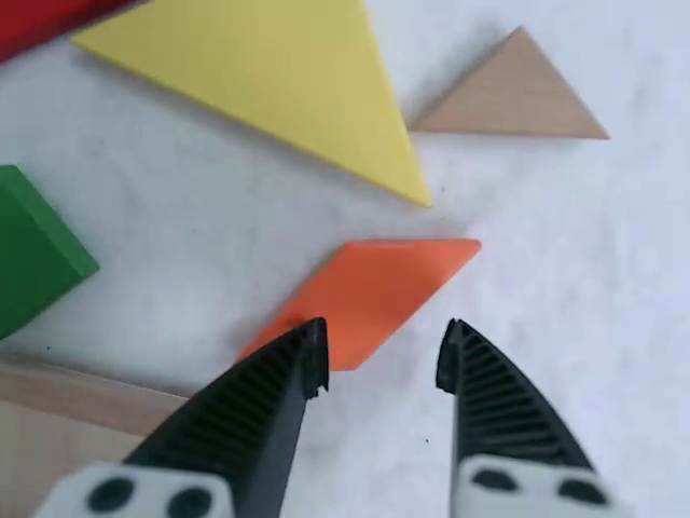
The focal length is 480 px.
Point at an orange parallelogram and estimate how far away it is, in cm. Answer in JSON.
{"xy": [372, 289], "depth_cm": 13.0}
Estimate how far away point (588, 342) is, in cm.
13.8
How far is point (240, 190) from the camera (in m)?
0.130
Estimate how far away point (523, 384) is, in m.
0.101
